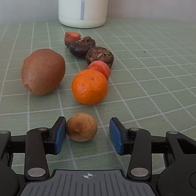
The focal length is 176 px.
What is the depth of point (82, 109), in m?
0.19
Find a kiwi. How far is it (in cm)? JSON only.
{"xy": [42, 75], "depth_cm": 18.2}
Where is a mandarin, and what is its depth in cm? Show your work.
Position in the image: (89, 86)
Edge pixels: (71, 87), (107, 87)
Size in pixels = 107 - 71 = 36 px
Actual size: about 3.8 cm
Depth = focal length * actual size / size in pixels = 176 * 3.8 / 36 = 18.6 cm
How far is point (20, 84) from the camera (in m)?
0.22
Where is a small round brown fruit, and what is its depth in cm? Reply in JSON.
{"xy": [81, 127], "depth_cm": 13.3}
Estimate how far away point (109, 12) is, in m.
0.53
